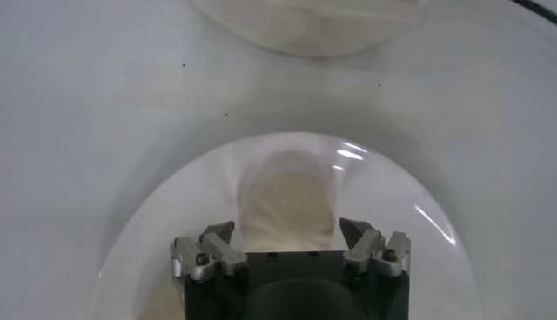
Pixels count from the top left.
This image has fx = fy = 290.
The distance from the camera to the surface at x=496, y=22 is 31.4 centimeters.
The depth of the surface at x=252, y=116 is 26.9 centimeters.
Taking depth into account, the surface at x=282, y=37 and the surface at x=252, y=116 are 8.2 centimeters apart.
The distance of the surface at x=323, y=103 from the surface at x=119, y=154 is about 19.2 centimeters.
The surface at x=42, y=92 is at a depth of 24.7 centimeters.
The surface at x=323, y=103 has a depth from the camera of 27.9 centimeters.
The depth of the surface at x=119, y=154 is 25.0 centimeters.
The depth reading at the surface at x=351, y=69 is 28.8 centimeters.
